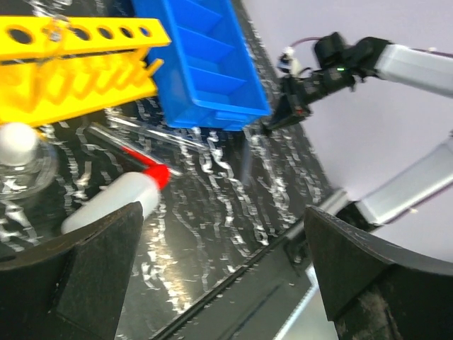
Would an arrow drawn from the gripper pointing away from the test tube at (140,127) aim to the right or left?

right

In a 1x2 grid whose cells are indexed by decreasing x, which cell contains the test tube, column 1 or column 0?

column 1

